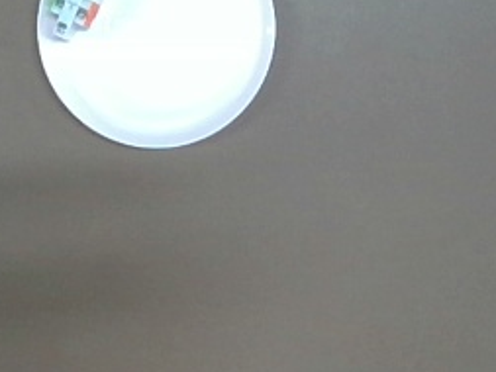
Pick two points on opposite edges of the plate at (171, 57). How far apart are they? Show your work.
True size ≈ 18.3 cm
Edge pixels: (38, 28), (273, 28)
Size in the image = 273 − 38 = 235 px
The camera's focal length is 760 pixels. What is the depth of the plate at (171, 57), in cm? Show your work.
Depth = focal length × true size ÷ size in the image = 760 × 18.3 ÷ 235 = 59.2 cm
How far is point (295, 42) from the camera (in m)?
0.604
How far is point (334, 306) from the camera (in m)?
0.630
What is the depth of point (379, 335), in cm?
63.2
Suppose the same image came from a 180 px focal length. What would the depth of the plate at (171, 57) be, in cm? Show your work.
Depth = focal length × true size ÷ size in the image = 180 × 18.3 ÷ 235 = 14.0 cm
